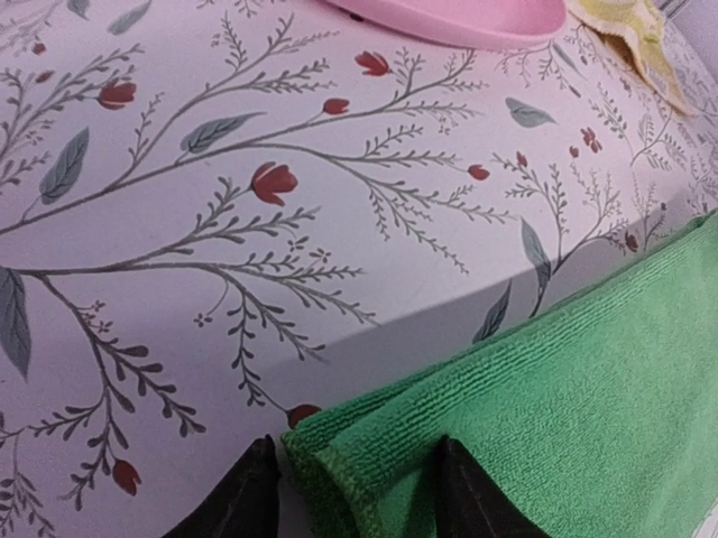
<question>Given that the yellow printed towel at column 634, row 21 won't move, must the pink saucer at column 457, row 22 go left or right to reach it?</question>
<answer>right</answer>
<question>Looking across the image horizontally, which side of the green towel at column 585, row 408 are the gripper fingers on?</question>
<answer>left</answer>
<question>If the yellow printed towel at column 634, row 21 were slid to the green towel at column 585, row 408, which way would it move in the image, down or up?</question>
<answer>down</answer>
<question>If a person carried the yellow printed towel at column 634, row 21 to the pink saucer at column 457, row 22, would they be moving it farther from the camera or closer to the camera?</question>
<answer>closer</answer>
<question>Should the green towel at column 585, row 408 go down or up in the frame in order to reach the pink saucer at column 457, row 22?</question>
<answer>up</answer>
